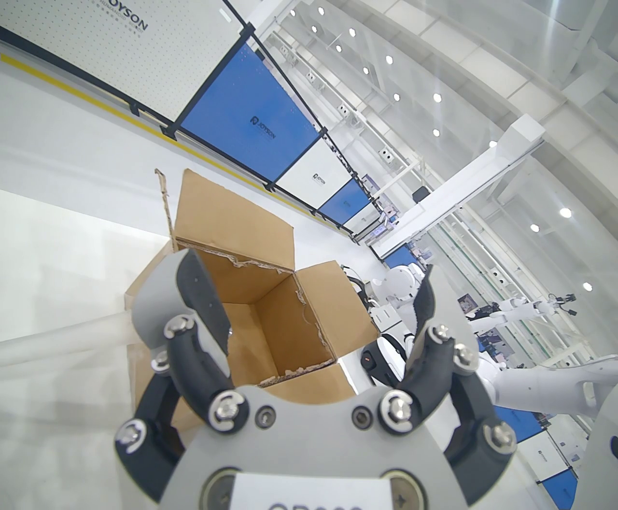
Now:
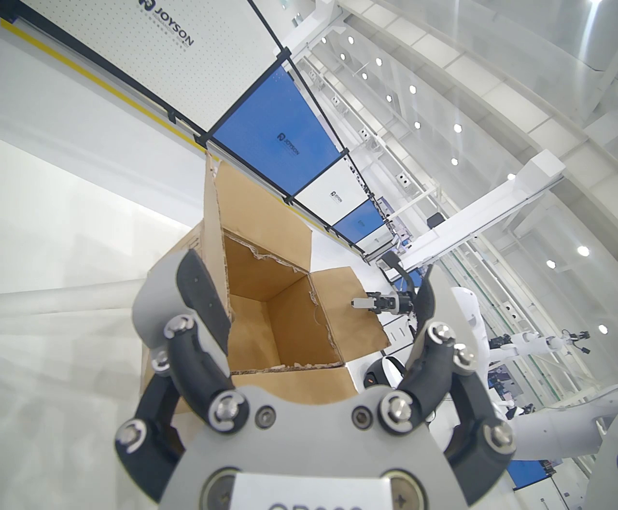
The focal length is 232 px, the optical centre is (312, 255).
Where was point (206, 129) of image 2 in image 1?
[173, 119]
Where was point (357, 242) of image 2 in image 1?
[344, 223]
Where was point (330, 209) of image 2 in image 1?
[314, 192]
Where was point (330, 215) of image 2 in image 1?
[314, 198]
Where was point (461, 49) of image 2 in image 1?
[436, 14]
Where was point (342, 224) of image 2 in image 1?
[328, 206]
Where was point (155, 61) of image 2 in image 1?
[109, 50]
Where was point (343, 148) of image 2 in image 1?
[321, 128]
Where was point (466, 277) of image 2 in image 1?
[454, 248]
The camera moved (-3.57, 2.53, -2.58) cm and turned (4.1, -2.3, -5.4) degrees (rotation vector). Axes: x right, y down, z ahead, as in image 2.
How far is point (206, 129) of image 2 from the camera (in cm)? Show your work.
Same point in image 1: (173, 119)
Lens distortion: too large to triangulate
Depth ~ 211.4 cm
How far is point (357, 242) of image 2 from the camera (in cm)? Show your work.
Same point in image 1: (344, 223)
Lens distortion: small
Corrected for the turn = (344, 223) rotated by (-4.1, 2.3, 5.4) degrees = (355, 243)
Shift in x = 355 - 357 = -2 px, too small to triangulate
Depth ~ 490.6 cm
